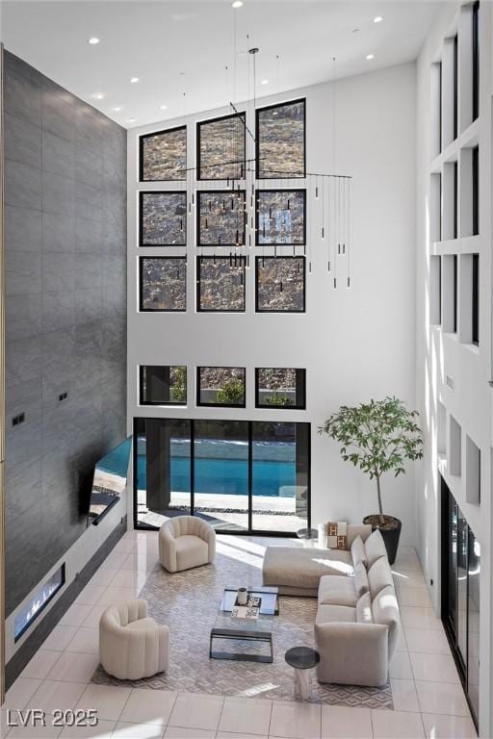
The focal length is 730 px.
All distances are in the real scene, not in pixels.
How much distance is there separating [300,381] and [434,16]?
5.94 meters

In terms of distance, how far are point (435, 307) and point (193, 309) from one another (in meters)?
4.32

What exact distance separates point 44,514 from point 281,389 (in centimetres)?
507

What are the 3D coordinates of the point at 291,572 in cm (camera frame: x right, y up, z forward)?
(64, -291, 1052)

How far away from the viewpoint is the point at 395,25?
32.0ft

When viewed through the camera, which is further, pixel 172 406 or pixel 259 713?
pixel 172 406

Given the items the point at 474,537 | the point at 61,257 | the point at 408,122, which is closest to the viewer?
the point at 474,537

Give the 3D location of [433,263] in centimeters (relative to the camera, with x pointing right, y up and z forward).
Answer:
(266, 151, 1041)

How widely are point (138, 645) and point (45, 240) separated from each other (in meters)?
4.93

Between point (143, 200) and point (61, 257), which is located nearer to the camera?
point (61, 257)

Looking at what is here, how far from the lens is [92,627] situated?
958cm

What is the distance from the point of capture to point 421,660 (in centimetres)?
883

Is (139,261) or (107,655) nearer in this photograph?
(107,655)

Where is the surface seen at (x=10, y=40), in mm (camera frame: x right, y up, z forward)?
(-2495, 3470, 7742)

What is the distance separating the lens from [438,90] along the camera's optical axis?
1009cm

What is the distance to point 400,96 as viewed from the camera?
12.0 metres

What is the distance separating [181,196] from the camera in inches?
506

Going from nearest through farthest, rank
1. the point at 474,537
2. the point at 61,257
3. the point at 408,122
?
the point at 474,537
the point at 61,257
the point at 408,122

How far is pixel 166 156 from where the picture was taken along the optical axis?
504 inches

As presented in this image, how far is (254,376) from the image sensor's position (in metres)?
12.8

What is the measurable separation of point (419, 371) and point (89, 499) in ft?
18.2

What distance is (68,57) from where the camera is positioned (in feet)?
27.9

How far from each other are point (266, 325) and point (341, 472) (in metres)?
2.86
